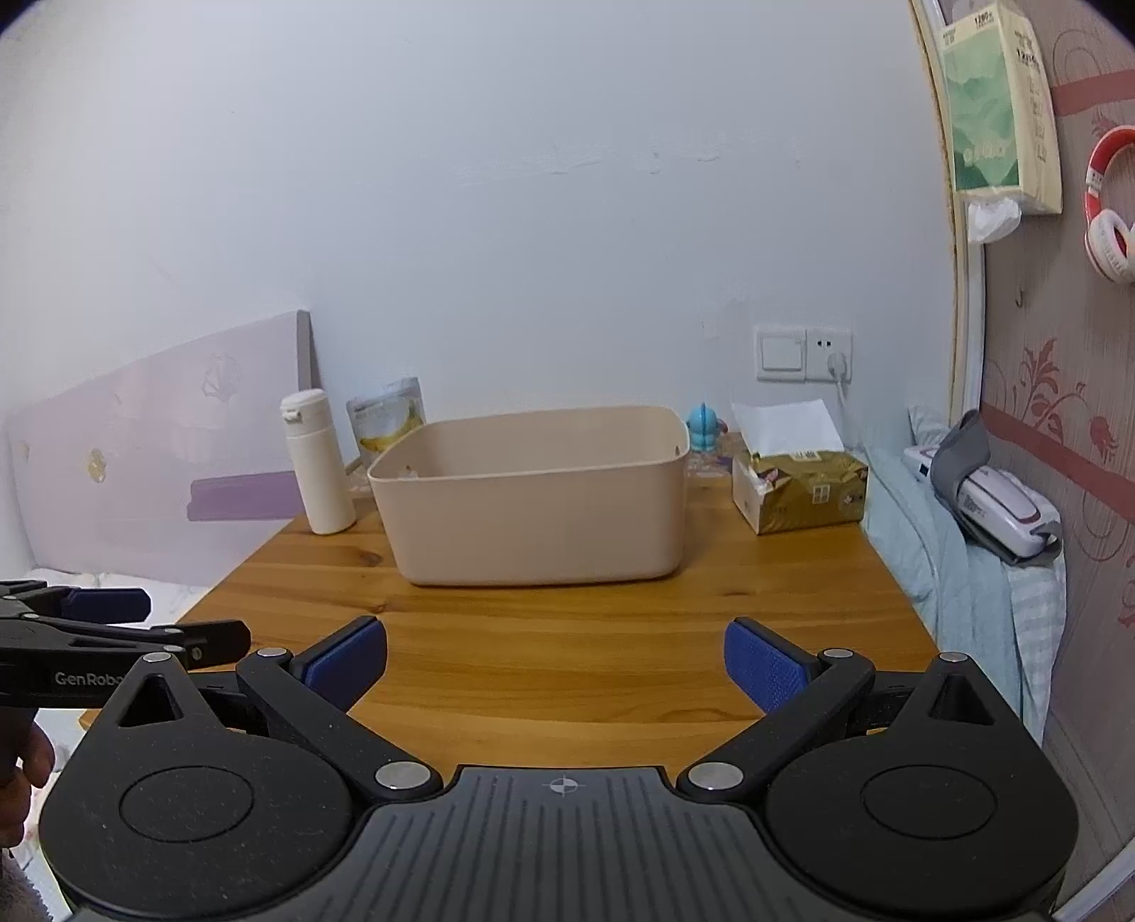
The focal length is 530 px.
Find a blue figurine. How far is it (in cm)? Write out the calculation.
Pixel: (703, 424)
Edge pixels: (700, 405), (709, 451)
Size in pixels = sqrt((709 - 700)^2 + (451 - 405)^2) = 47 px
Actual size: about 6.8 cm
Distance from the camera = focal length * actual size / size in pixels = 530 * 6.8 / 47 = 76.7 cm
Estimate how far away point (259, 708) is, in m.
0.073
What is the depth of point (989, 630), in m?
0.445
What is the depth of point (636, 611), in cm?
42.5
